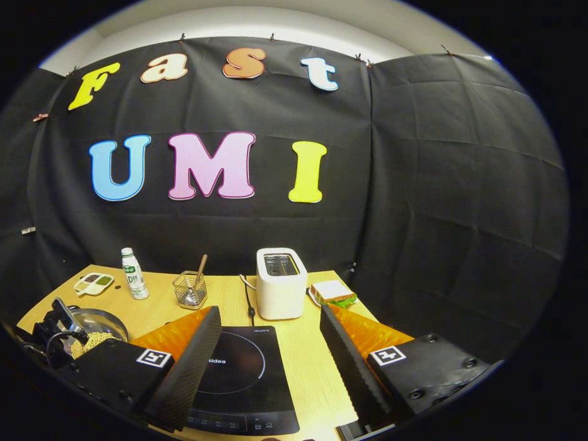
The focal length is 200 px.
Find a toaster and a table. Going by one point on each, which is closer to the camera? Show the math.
Toaster: pixel (280, 283), depth ≈ 47.0 cm
Table: pixel (300, 352), depth ≈ 37.0 cm
Depths: 37.0 < 47.0
Closer to the camera: table
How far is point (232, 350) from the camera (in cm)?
33.6
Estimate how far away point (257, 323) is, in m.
0.491
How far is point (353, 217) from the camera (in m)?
1.004
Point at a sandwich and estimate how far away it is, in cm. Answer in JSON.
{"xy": [333, 292], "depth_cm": 56.6}
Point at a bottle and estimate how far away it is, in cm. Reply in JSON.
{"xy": [134, 274], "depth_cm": 53.0}
